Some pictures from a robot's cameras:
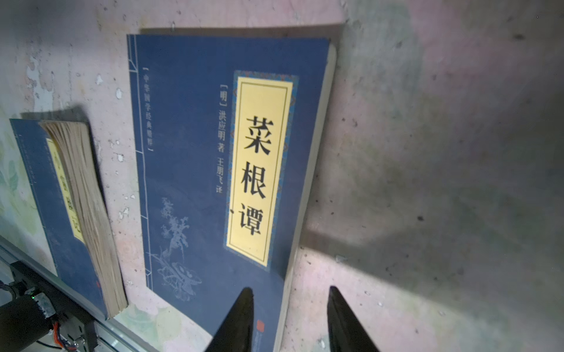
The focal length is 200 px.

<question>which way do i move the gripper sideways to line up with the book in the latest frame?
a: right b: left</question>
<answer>b</answer>
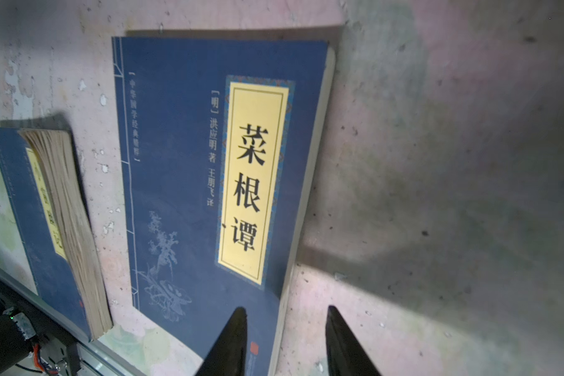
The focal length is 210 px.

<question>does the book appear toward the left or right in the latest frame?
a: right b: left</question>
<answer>b</answer>
